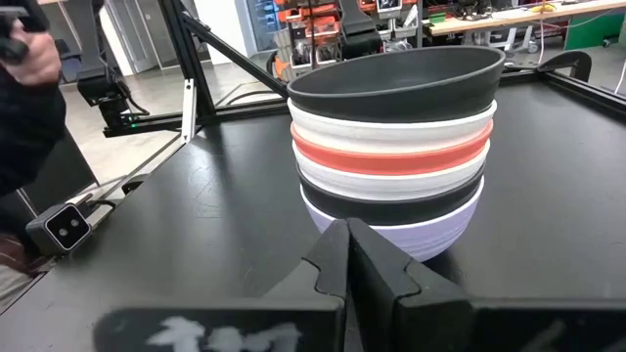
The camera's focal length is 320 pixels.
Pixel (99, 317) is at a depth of 27.1 cm.
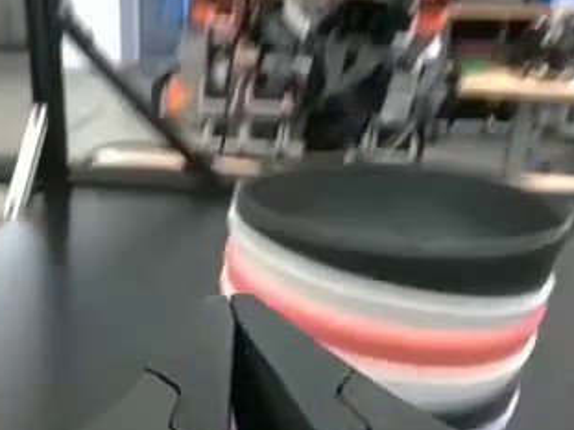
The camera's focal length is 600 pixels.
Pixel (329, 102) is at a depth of 60.6 cm.
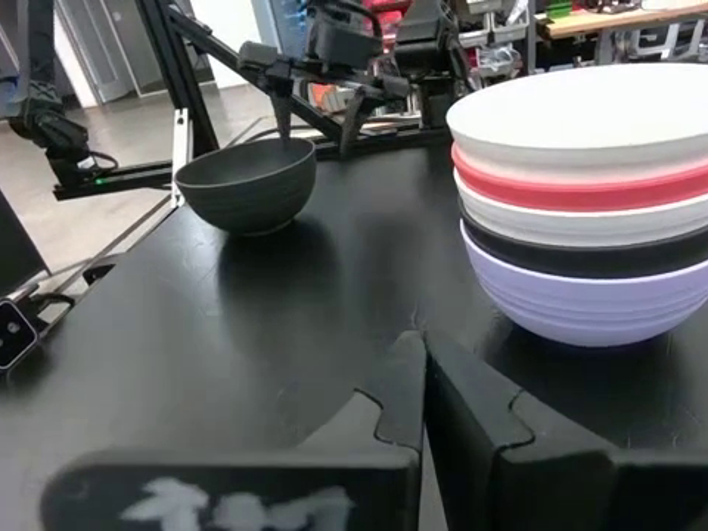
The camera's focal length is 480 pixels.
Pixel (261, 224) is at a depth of 46.3 cm.
